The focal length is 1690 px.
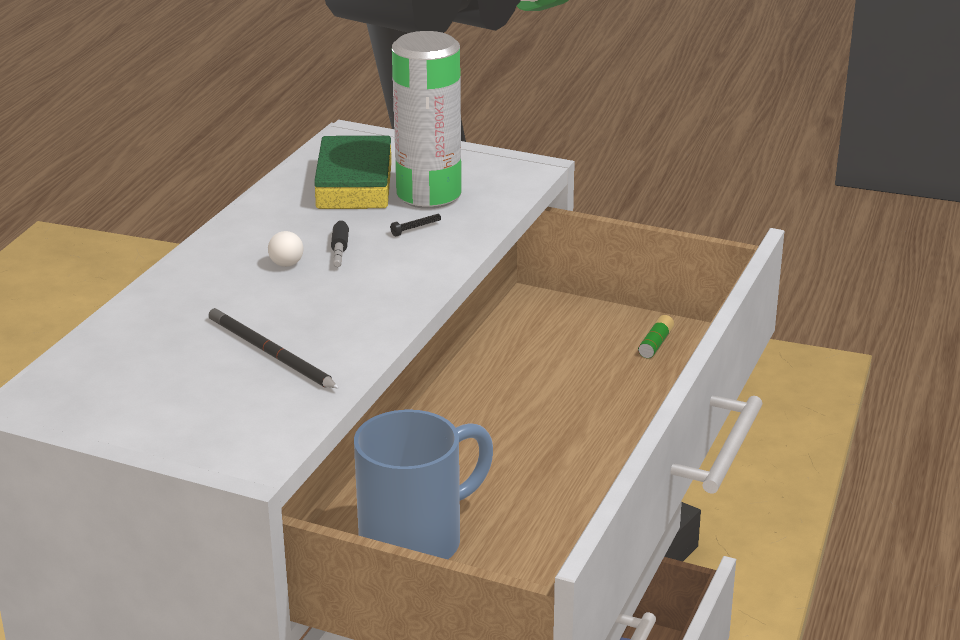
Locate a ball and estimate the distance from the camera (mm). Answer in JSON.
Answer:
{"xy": [285, 248], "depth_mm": 1261}

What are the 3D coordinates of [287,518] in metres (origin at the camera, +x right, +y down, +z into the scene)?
(-0.121, 0.125, 1.064)

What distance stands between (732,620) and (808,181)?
8.714ft

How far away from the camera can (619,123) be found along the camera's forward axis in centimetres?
446.1

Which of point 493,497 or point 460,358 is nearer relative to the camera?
point 493,497

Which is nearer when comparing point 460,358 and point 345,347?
point 345,347

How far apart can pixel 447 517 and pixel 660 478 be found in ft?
0.476

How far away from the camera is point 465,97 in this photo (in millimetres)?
4617

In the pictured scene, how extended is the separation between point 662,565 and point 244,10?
3.939 meters

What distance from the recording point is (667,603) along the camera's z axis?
158.5cm

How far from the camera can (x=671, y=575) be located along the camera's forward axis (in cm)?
156.7

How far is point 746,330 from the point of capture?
130.2cm

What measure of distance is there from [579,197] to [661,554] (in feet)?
8.632

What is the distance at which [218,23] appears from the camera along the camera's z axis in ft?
16.791

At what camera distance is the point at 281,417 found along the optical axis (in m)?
1.101

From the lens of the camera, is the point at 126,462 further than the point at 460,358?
No

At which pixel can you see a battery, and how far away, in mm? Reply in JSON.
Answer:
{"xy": [656, 336], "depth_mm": 1375}

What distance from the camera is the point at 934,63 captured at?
3.903 metres

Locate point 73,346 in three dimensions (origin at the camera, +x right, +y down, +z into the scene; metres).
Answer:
(-0.284, 0.019, 1.179)
